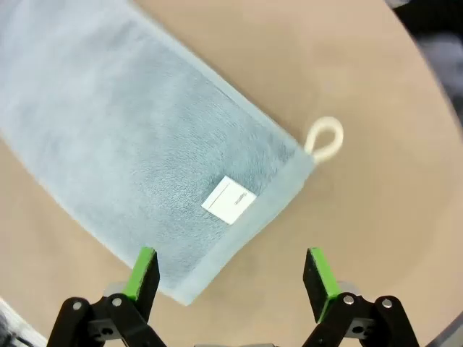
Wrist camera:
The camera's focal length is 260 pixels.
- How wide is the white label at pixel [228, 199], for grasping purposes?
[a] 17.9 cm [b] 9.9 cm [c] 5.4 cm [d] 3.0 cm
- [d] 3.0 cm
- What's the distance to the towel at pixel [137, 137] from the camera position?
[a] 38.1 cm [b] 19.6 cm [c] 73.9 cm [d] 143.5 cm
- [b] 19.6 cm
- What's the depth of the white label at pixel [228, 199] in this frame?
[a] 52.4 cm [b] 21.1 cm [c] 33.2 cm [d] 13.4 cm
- [b] 21.1 cm
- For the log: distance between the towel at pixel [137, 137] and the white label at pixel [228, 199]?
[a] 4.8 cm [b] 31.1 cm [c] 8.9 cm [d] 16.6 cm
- [c] 8.9 cm
